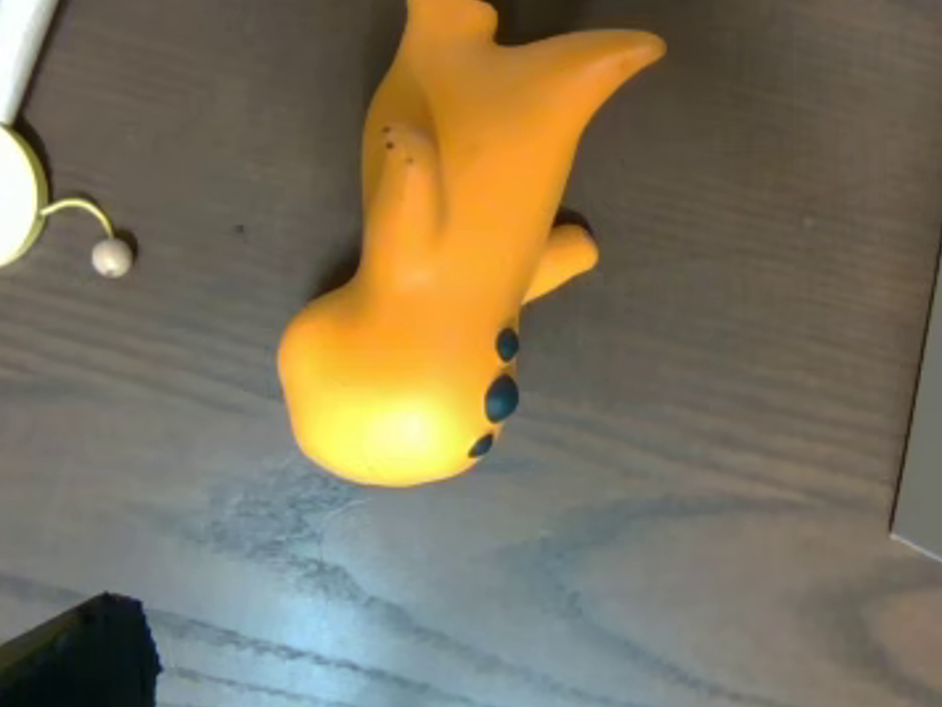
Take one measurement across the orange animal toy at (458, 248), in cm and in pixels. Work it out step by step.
True size ≈ 13.0 cm
Opposite edges: (371, 484), (535, 42)
Size in pixels = √((535 − 371)² + (484 − 42)²) = 471 px
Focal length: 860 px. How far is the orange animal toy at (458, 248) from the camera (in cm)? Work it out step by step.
Depth = focal length × true size / size in pixels = 860 × 13.0 / 471 = 23.7 cm
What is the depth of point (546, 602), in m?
0.299
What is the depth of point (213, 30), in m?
0.276
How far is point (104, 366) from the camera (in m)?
0.277
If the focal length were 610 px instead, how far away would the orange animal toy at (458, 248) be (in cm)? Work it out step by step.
Depth = focal length × true size / size in pixels = 610 × 13.0 / 471 = 16.8 cm
